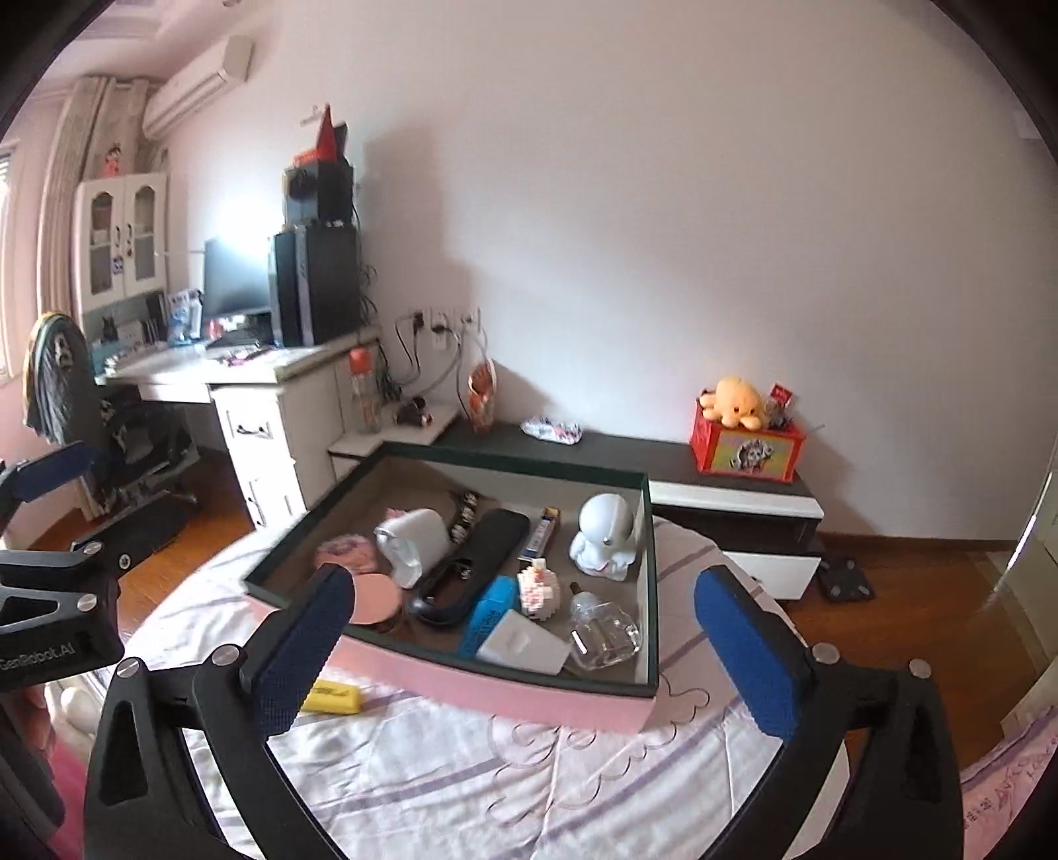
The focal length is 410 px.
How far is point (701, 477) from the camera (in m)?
1.109
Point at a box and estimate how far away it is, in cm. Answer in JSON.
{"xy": [416, 658], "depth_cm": 20.7}
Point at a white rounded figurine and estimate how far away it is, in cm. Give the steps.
Location: (604, 548)
Edges: (595, 576), (619, 495)
Apparent size = sqrt((619 - 595)^2 + (576 - 495)^2) = 84 px
Physical size ≈ 6.9 cm
Depth = focal length * physical size / apparent size = 410 * 6.9 / 84 = 33.7 cm
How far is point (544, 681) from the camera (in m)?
0.193
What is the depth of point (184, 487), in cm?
158.2
